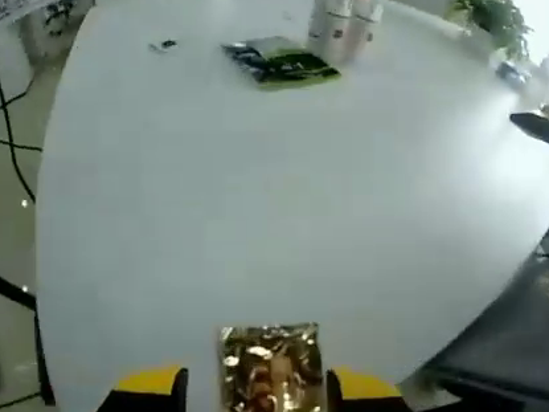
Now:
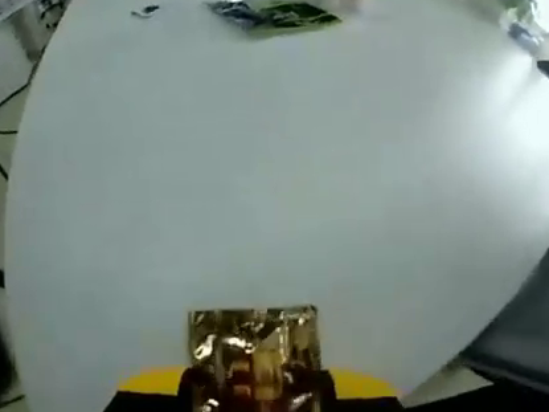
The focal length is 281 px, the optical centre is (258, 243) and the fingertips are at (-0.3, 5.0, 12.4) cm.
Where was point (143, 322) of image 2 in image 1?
[167, 333]
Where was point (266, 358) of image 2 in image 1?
[281, 363]
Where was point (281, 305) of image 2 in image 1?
[289, 323]
